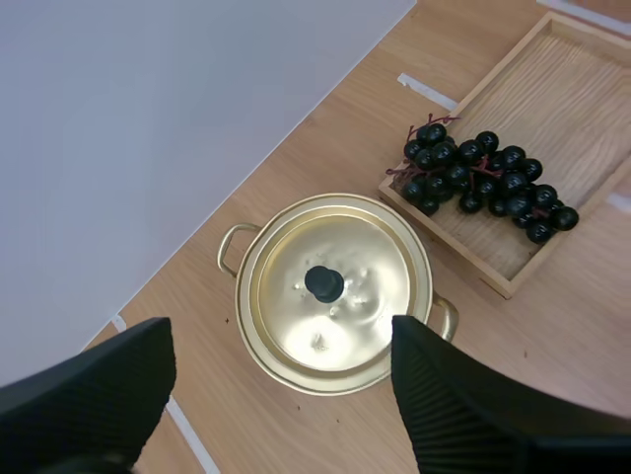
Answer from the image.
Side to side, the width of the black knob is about 3cm.
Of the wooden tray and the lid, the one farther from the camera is the wooden tray.
